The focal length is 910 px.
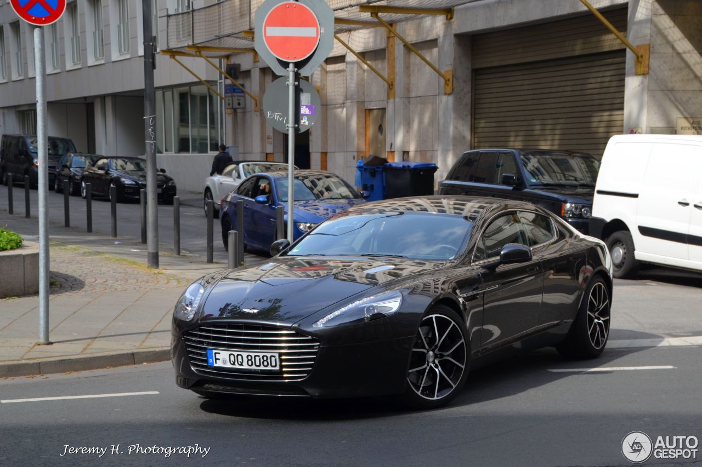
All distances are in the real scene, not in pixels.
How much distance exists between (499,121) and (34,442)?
18499mm

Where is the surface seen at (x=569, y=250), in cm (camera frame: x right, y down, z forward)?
(179, 14, 745)

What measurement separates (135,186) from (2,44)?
1305 inches

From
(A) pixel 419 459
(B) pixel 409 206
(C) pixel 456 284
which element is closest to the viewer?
(A) pixel 419 459

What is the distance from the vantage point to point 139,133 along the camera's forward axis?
1742 inches

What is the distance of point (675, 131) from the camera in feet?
57.0

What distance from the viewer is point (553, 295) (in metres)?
7.11

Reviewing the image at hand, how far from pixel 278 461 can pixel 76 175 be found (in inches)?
1094

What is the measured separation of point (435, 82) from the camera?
23.8 m

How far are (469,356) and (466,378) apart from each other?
0.85 feet

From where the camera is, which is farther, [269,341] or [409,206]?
[409,206]

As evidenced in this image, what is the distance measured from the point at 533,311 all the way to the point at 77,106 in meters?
48.1

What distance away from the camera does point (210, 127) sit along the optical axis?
35.2 metres

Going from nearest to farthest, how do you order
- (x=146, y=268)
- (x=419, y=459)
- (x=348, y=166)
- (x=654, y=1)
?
1. (x=419, y=459)
2. (x=146, y=268)
3. (x=654, y=1)
4. (x=348, y=166)

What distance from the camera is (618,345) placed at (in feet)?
27.2

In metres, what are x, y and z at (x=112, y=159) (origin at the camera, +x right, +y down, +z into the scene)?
(-7.67, -2.40, 29.25)

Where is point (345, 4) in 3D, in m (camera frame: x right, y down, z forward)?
(-0.13, -5.59, 22.11)

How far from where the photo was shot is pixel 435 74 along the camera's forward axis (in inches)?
936

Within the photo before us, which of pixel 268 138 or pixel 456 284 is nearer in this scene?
pixel 456 284

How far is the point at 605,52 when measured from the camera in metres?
19.0

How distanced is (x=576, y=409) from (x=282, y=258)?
245 cm

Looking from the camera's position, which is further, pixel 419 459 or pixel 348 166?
pixel 348 166

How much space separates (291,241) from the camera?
8.17m
